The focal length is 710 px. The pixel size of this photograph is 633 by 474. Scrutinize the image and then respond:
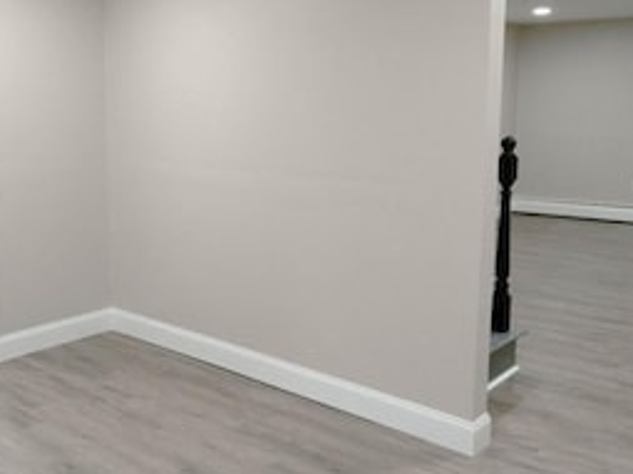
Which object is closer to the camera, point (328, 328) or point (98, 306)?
point (328, 328)

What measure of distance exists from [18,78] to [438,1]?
2407 millimetres

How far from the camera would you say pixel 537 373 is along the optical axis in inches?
162

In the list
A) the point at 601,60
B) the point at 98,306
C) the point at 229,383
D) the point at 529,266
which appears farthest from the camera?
the point at 601,60

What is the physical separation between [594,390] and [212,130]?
246 cm

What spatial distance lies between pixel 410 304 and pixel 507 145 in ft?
3.25

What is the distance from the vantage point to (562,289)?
19.5 feet

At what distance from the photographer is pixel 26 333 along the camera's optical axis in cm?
412

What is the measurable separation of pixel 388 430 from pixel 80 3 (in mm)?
3023

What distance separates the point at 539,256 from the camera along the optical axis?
7.09m

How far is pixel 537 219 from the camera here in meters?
9.27

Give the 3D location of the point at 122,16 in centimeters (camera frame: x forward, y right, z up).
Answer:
(420, -120, 137)

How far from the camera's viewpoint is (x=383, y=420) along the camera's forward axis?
11.2 feet

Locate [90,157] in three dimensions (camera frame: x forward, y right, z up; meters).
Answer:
(4.37, -1.44, 0.51)

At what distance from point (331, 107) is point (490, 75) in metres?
0.81

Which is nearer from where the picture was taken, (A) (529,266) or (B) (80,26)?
(B) (80,26)

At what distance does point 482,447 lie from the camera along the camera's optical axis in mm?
3190

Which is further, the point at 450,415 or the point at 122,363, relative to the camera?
the point at 122,363

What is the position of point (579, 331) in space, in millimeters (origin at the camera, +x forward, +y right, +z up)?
(4884, 1708, -601)

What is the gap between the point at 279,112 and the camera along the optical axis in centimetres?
359

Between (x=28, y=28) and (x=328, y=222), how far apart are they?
210cm

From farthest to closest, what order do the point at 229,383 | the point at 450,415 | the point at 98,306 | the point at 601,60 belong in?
the point at 601,60, the point at 98,306, the point at 229,383, the point at 450,415

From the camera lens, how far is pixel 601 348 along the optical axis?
15.0 feet
